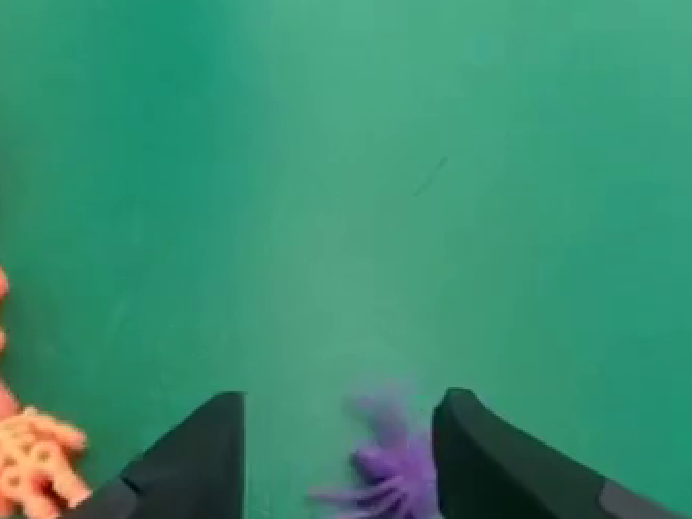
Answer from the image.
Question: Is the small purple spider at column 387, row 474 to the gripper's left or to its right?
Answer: Looks like right.

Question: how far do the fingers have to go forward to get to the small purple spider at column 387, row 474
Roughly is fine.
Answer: 15 mm more.

